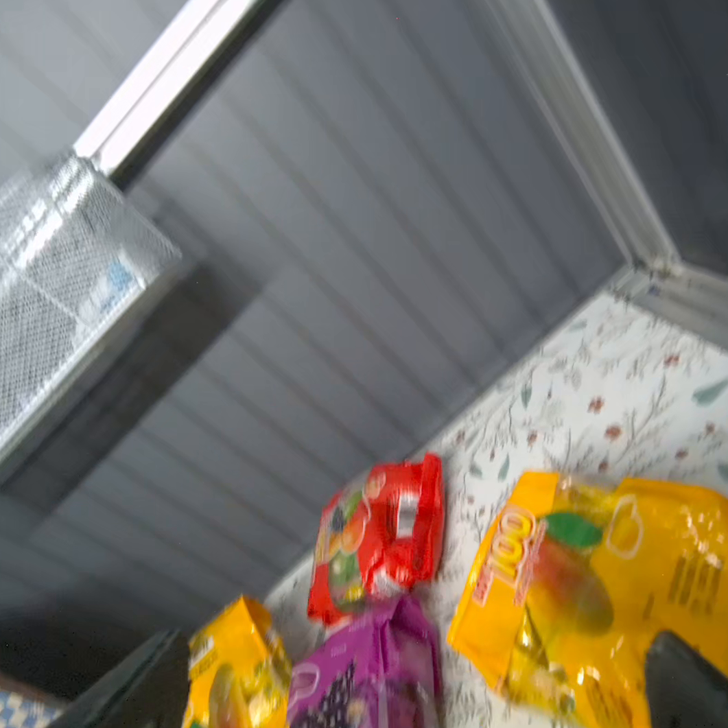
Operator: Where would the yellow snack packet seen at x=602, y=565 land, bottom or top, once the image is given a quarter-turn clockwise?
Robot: Bottom.
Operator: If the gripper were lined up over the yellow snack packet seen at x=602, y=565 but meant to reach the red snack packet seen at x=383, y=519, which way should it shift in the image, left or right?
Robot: Left.
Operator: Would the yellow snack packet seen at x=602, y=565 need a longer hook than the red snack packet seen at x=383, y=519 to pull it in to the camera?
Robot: No.
